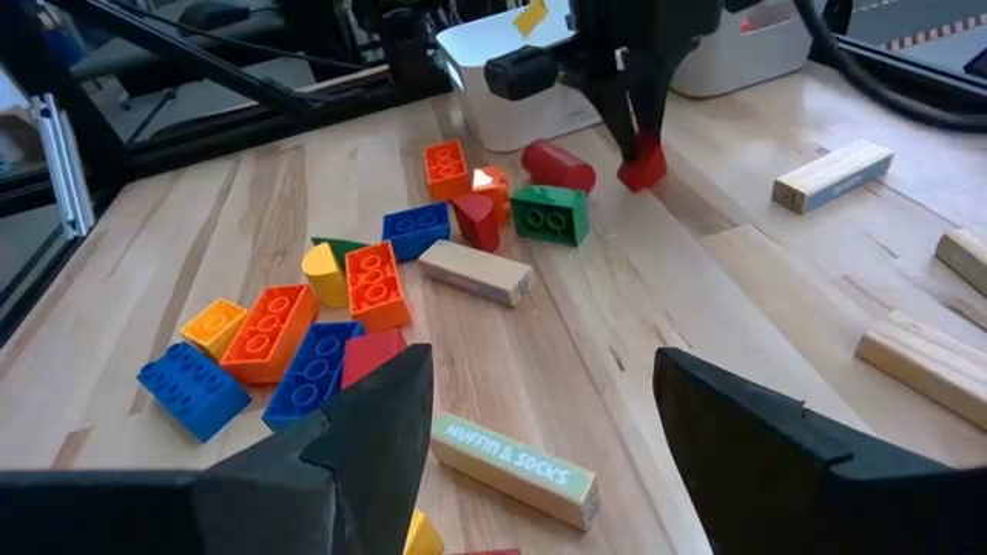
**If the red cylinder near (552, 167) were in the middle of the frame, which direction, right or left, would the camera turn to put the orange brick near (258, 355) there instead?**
left

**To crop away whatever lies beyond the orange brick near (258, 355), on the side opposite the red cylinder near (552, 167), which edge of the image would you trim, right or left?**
left

